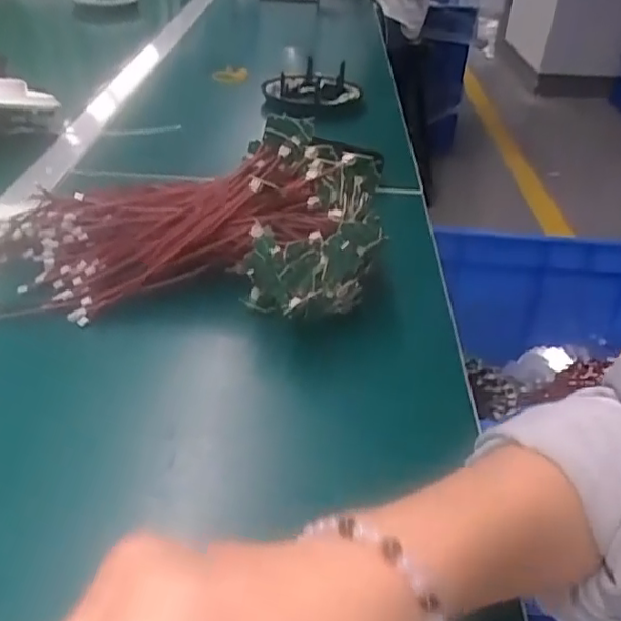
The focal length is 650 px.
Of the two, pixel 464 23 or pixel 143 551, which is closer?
pixel 143 551

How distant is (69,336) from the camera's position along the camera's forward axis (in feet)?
1.427

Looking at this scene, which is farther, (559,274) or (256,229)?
(559,274)

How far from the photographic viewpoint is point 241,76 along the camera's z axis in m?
0.937

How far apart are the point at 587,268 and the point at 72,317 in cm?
73.5

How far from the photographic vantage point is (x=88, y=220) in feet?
1.546

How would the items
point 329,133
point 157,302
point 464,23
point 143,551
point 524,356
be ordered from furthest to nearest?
point 464,23
point 524,356
point 329,133
point 157,302
point 143,551

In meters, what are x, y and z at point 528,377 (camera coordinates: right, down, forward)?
(0.320, 0.098, 0.957)

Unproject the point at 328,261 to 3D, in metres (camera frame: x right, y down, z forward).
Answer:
(0.013, -0.034, 0.448)

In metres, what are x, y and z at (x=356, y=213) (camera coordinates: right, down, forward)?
(0.034, -0.072, 0.485)

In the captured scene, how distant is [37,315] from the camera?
44.5cm

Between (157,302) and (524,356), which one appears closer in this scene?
(157,302)

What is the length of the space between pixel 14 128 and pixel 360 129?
1.387 feet

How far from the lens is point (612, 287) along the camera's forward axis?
0.942 metres

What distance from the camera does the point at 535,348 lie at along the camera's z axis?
0.990m

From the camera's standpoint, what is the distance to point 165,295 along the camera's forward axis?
1.521ft

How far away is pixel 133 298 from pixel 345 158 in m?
0.190

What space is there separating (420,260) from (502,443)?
249 millimetres

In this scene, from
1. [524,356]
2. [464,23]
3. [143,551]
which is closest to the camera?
[143,551]

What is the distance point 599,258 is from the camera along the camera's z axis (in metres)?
0.915

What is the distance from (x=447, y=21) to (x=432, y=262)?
2111 millimetres

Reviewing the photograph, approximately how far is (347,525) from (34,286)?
35.1 centimetres

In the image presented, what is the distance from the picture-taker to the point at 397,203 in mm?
604
